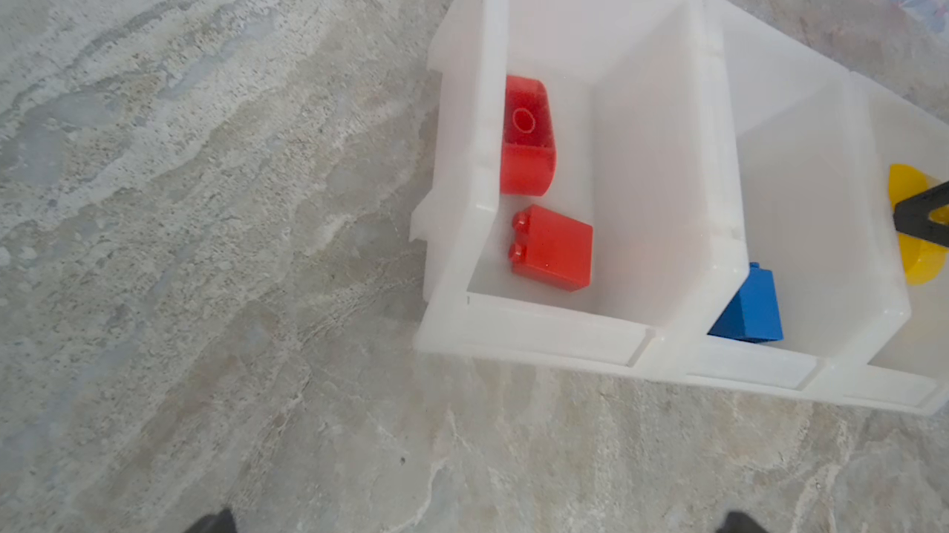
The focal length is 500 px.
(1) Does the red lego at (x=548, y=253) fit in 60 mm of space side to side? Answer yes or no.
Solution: Yes
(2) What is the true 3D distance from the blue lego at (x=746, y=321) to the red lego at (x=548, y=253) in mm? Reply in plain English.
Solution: Taking depth into account, the blue lego at (x=746, y=321) and the red lego at (x=548, y=253) are 120 mm apart.
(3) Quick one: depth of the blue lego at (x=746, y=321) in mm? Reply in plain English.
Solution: The distance between the lens and the blue lego at (x=746, y=321) is 275 mm.
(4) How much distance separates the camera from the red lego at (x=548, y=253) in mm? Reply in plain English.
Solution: The red lego at (x=548, y=253) has a depth from the camera of 252 mm.
